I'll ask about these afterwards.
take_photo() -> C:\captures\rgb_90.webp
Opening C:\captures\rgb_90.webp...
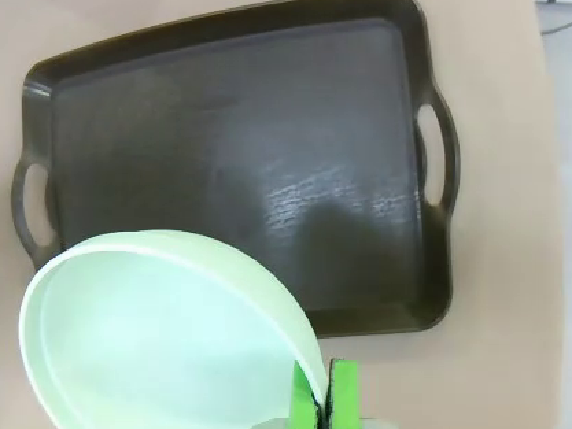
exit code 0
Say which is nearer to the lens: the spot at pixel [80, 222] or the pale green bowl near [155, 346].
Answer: The pale green bowl near [155, 346].
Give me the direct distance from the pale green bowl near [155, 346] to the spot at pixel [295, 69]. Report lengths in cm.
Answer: 31.3 centimeters.
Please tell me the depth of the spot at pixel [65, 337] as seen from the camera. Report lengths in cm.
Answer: 16.8 centimeters.
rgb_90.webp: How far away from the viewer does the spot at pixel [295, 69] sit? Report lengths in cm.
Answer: 42.7 centimeters.
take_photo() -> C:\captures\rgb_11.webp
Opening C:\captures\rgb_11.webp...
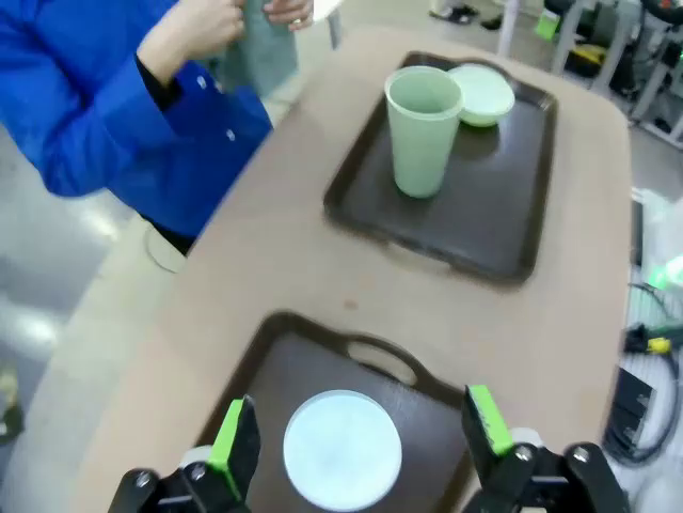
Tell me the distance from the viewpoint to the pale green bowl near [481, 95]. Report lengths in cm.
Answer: 53.4 centimeters.
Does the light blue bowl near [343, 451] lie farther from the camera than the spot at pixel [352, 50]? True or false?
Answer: False.
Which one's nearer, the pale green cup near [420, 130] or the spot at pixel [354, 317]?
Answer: The pale green cup near [420, 130].
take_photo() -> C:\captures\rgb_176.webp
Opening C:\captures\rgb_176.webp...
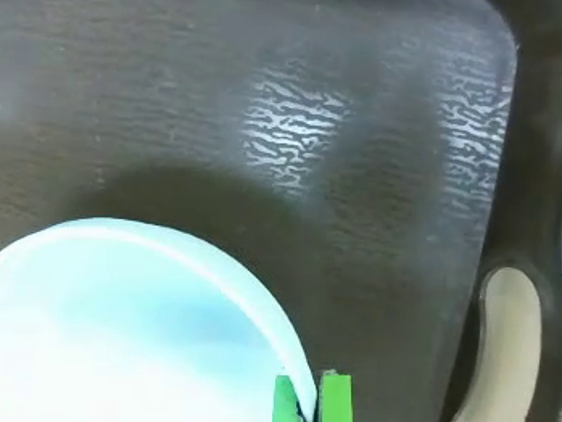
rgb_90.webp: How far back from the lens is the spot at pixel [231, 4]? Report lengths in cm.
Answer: 44.0 centimeters.
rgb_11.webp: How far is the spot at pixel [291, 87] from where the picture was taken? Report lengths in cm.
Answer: 193.9 centimeters.
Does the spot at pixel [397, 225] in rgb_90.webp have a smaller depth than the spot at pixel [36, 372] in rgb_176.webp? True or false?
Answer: False.
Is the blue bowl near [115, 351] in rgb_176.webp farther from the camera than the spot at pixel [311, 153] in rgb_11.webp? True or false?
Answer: False.
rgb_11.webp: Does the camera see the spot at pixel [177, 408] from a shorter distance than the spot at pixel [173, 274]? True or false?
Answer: True.
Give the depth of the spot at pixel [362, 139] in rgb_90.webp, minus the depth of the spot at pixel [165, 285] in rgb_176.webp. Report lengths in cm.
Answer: 25.9 centimeters.
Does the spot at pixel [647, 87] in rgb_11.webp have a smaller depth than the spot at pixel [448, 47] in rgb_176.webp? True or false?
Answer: False.
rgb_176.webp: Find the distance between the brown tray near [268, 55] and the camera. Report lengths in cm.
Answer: 18.3 centimeters.
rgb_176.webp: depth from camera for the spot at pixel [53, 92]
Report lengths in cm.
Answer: 19.6 centimeters.
